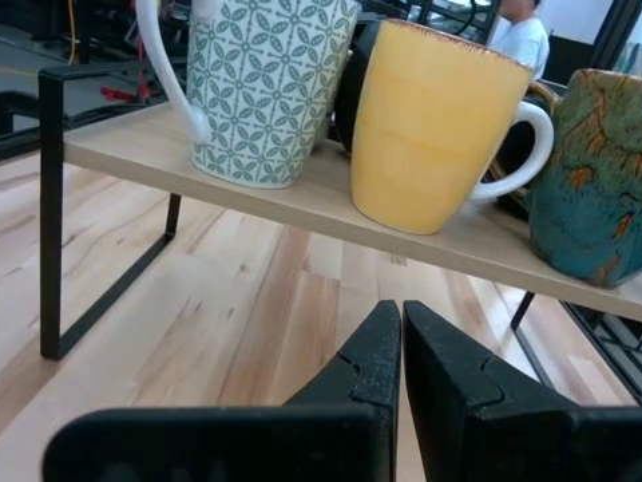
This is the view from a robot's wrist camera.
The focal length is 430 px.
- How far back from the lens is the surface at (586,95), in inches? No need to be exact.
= 9
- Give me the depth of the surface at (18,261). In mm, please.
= 406
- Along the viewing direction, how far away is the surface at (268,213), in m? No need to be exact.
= 0.26
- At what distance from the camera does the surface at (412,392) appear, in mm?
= 90
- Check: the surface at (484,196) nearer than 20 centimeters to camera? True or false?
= False.
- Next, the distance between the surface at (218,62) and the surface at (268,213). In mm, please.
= 85
